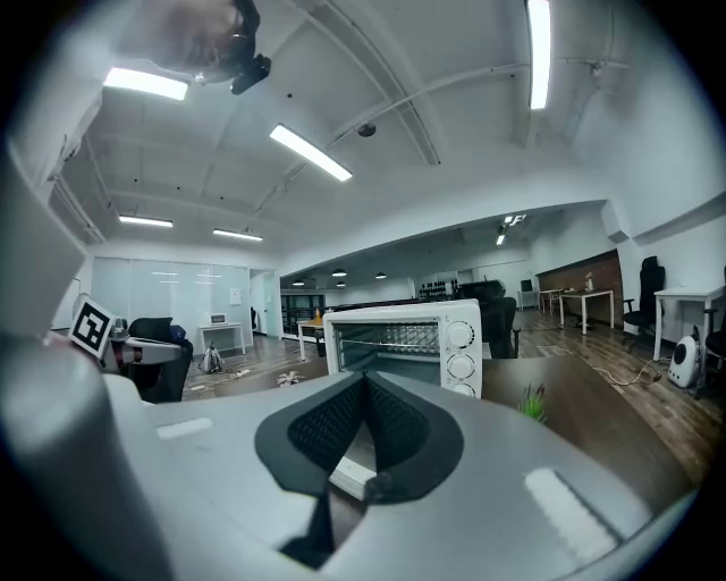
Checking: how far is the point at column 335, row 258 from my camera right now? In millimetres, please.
Estimated at 3215 millimetres.

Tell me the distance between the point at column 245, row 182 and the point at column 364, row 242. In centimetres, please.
They're about 245.4 centimetres apart.

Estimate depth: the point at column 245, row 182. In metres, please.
The camera is 2.427 metres from the point at column 245, row 182.

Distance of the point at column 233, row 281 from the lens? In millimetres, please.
Somewhere near 3703 millimetres.

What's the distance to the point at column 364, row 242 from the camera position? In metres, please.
2.819 metres.

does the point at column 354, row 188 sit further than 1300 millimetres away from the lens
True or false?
True

